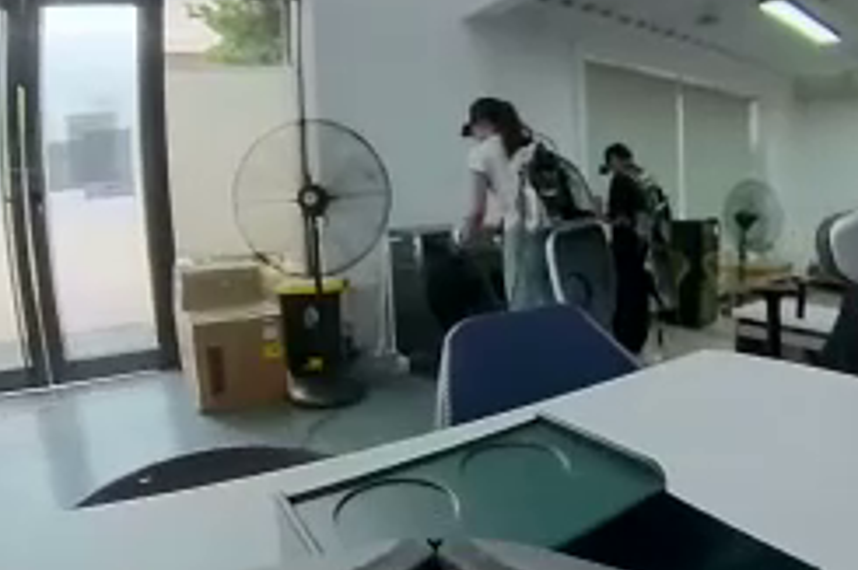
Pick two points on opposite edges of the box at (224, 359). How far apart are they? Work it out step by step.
True size ~ 53.1 cm
Edge pixels: (183, 367), (283, 350)
Size in pixels = sqrt((283 - 183)**2 + (367 - 350)**2) = 101 px
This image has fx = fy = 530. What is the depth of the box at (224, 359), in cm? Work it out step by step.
Distance = focal length * true size / size in pixels = 530 * 53.1 / 101 = 278.6 cm
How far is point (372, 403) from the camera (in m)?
2.756
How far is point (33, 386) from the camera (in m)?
2.838
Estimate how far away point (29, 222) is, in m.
2.747
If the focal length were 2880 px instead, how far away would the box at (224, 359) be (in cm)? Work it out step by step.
Distance = focal length * true size / size in pixels = 2880 * 53.1 / 101 = 1514.1 cm
